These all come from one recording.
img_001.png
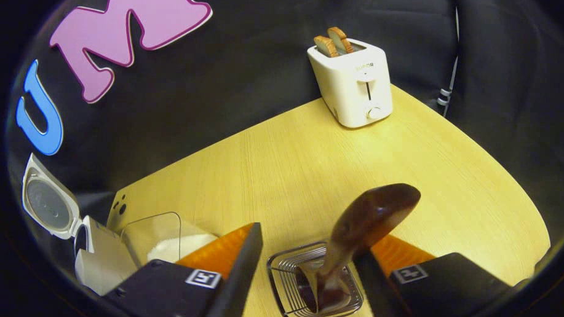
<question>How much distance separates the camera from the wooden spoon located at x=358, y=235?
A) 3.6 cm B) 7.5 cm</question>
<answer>B</answer>
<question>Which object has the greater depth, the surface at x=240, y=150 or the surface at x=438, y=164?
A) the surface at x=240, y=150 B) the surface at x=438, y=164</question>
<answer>A</answer>
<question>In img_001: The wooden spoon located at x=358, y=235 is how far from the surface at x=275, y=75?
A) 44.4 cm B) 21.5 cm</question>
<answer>A</answer>
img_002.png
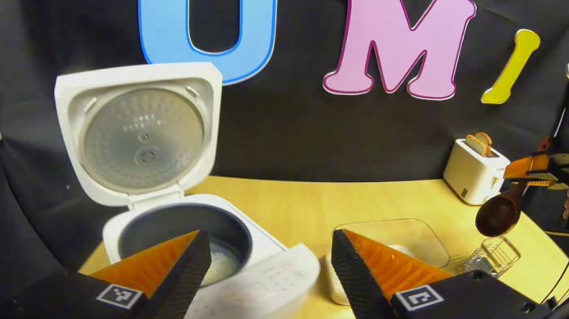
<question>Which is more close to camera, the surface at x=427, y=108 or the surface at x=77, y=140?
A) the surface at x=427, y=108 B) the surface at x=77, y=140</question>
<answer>B</answer>
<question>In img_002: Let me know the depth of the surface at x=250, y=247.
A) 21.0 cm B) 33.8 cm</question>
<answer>B</answer>
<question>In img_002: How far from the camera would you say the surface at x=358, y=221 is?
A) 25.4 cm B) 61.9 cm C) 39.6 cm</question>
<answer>B</answer>
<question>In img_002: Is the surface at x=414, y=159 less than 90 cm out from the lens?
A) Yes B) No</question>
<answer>A</answer>
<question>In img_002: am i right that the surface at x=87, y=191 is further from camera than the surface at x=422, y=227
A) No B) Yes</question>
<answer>A</answer>
